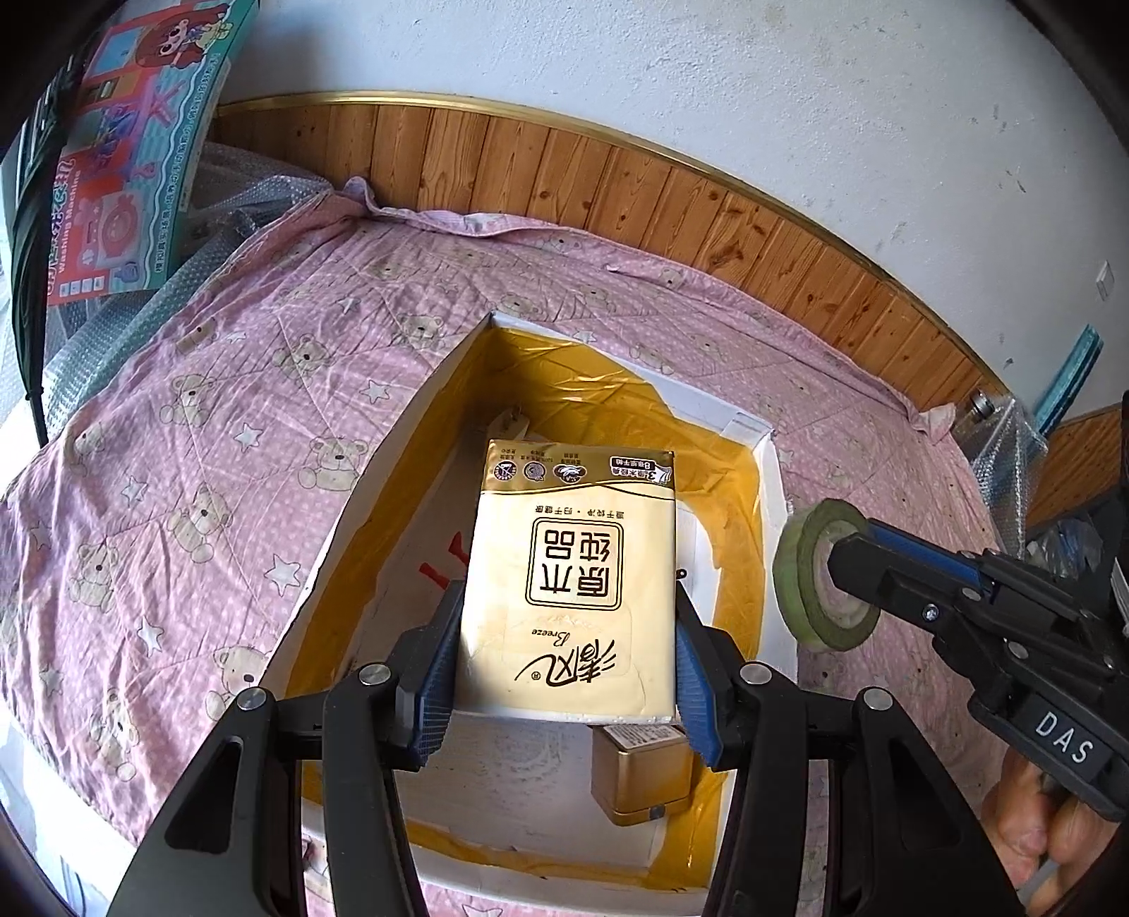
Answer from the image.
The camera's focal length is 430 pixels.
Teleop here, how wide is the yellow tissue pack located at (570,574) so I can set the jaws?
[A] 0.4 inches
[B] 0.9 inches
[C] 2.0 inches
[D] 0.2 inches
[C] 2.0 inches
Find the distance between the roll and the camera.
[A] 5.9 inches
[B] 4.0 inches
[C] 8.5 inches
[B] 4.0 inches
